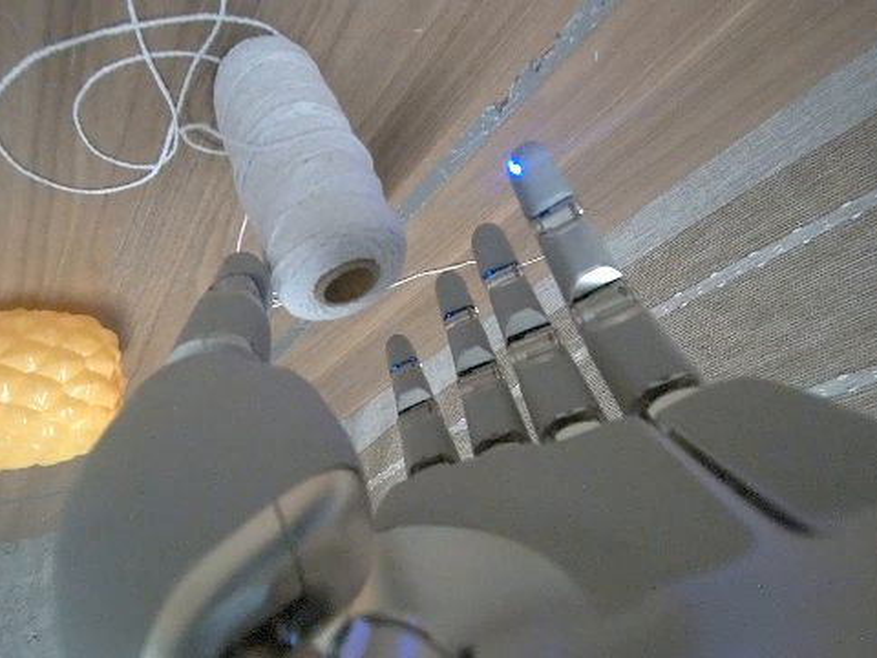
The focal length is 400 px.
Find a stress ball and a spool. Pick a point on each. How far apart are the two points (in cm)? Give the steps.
Stress ball: pixel (10, 388), depth ~ 20.7 cm
Spool: pixel (311, 183), depth ~ 13.2 cm
Difference across the image ~ 18.1 cm
Depth difference = 20.7 - 13.2 = 7.5 cm
Total distance = sqrt(difference across the image**2 + depth difference**2) = sqrt(18.1**2 + 7.5**2) = 19.6 cm
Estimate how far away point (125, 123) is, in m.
0.171
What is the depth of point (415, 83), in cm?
20.3
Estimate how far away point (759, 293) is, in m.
0.338
